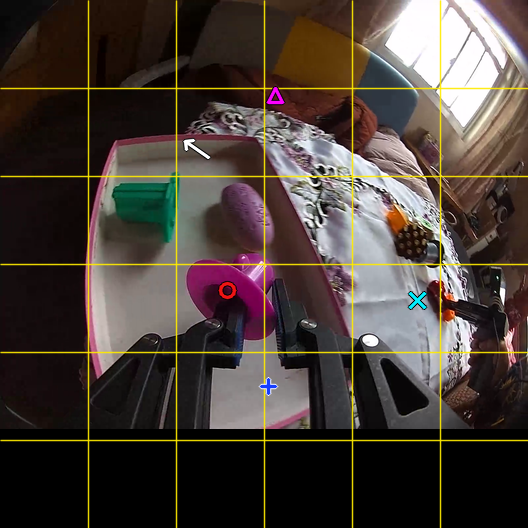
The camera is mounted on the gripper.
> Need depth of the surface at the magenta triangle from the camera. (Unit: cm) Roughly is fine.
56 centimeters
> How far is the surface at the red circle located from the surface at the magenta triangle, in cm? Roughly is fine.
66 centimeters
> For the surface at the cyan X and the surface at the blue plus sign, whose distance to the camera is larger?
The surface at the cyan X
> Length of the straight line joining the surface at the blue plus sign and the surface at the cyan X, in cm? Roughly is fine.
27 centimeters
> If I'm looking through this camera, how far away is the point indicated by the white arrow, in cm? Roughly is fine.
22 centimeters
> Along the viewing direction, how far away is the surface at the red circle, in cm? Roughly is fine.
9 centimeters
